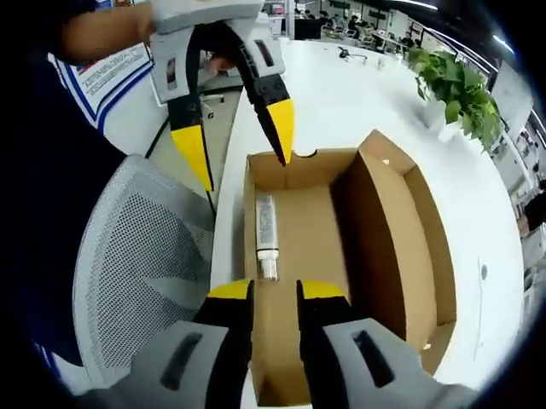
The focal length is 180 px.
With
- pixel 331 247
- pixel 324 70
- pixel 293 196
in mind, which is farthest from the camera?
pixel 324 70

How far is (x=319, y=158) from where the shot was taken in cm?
23.1

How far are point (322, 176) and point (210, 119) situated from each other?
1826 mm

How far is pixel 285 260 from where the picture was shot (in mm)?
239

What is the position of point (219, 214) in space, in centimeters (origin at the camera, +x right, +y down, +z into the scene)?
(-8.8, 2.1, 28.3)

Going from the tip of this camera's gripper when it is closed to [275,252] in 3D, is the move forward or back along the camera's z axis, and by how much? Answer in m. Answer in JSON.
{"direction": "forward", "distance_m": 0.093}

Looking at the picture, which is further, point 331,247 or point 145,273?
point 331,247

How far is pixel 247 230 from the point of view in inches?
7.38

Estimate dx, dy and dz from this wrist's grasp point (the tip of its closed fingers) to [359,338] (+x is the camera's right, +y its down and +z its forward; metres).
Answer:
(0.020, -0.005, -0.082)

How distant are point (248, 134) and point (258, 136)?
0.079 feet

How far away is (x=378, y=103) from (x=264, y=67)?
21.35 inches

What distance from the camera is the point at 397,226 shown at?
176 mm

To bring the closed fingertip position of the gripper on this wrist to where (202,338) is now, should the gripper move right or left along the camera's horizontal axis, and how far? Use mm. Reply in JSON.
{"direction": "left", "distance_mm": 37}

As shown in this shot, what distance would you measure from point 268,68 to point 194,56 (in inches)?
2.25

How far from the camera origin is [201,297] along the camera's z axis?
23.3 centimetres

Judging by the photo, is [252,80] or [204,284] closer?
[252,80]

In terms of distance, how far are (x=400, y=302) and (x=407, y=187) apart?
223mm

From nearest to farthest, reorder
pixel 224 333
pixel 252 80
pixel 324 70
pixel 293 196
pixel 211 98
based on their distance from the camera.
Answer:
pixel 224 333, pixel 252 80, pixel 293 196, pixel 324 70, pixel 211 98

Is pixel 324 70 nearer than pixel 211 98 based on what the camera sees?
Yes

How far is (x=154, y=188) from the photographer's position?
0.653 feet

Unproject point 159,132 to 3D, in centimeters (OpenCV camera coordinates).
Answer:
(-124.7, -75.0, 156.2)

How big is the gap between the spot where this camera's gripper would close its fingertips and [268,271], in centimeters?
9.3

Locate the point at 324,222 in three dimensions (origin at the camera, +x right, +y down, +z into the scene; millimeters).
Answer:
(77, 33, 264)

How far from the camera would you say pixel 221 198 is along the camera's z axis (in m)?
0.30

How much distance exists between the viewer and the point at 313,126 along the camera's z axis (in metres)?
0.38

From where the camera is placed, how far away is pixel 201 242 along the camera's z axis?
0.27 metres

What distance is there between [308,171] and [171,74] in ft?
0.69
